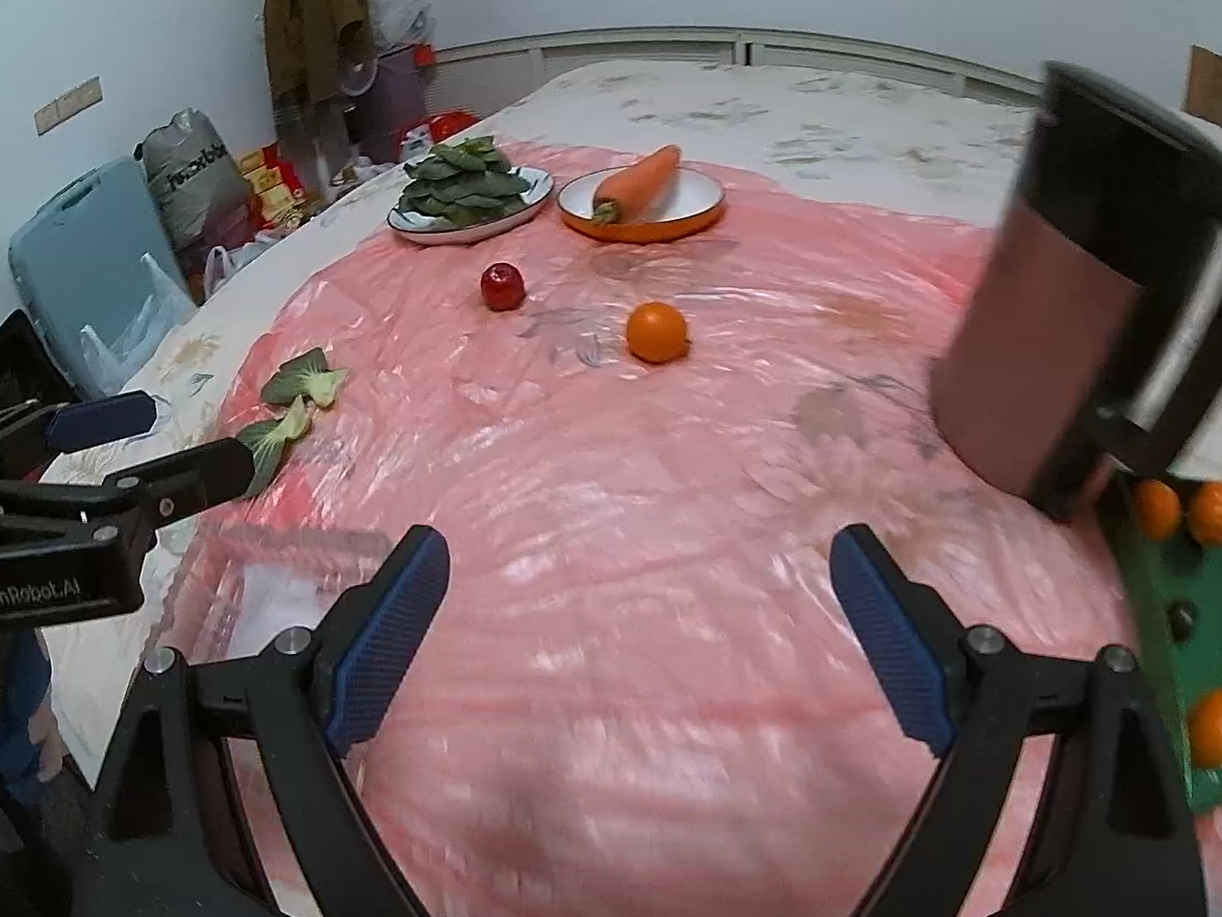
[request] Is there more horizontal room between the tall brown jug and the right edge of the photo than between it and the left edge?
[reply] No
[request] If a robot cleared objects in order of distance from the camera, nearest first, would the orange @ (655, 333) be cleared before the tall brown jug?
[reply] No
[request] With x set to the tall brown jug's center column, would img[:, x:] contain the orange @ (655, 333)'s center?
[reply] No
